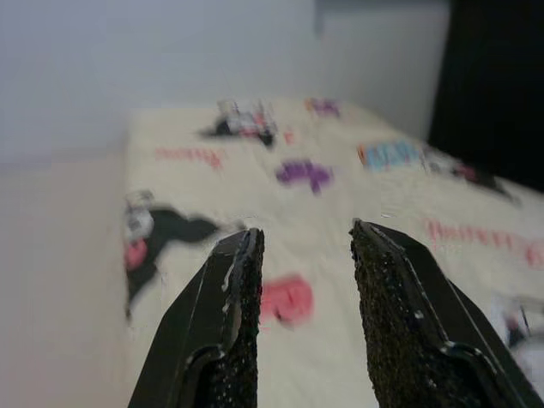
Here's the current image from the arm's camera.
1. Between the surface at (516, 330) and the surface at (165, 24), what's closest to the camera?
That's the surface at (516, 330).
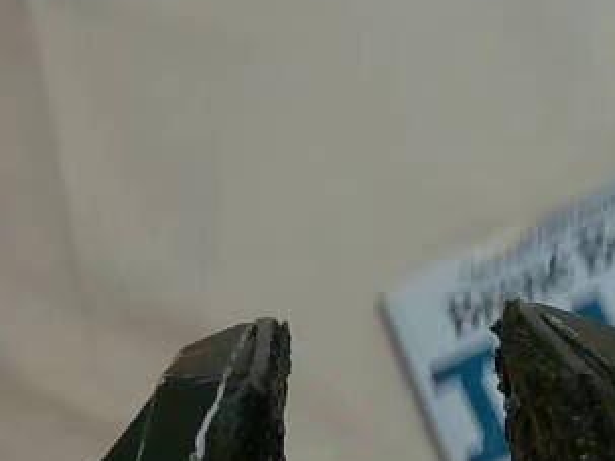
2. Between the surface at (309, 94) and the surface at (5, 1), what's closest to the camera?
That's the surface at (309, 94).
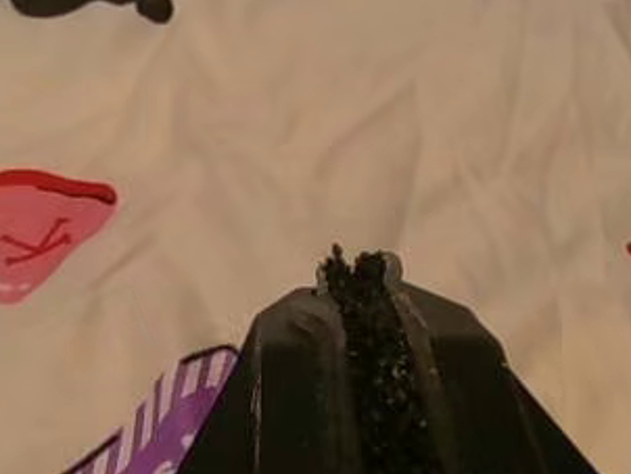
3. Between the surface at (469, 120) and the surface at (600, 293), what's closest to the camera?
That's the surface at (600, 293).
